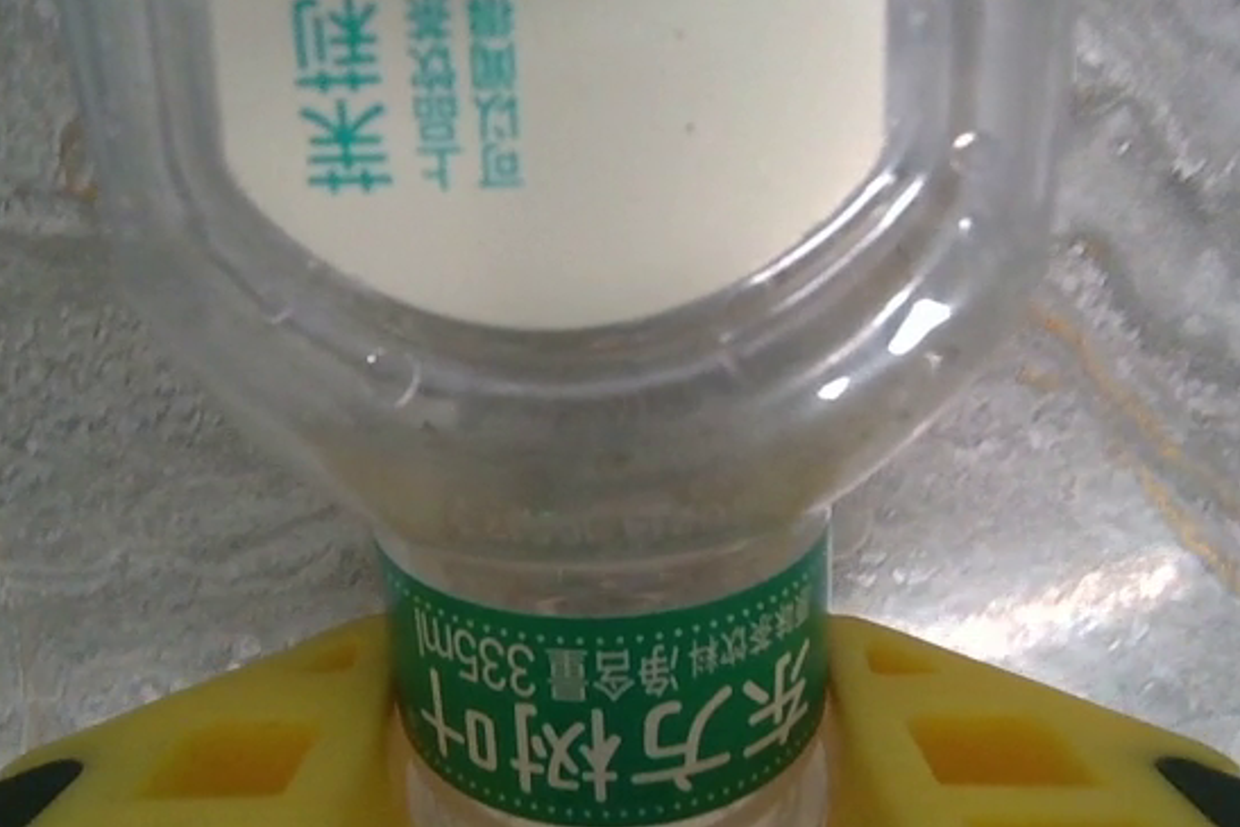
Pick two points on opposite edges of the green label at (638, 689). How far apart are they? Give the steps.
True size ≈ 3.6 cm
Edges: (400, 698), (826, 682)
Size in the image = √((826 - 400)² + (698 - 682)²) = 426 px
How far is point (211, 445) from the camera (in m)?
0.103
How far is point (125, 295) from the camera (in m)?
0.099
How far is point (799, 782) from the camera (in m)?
0.077
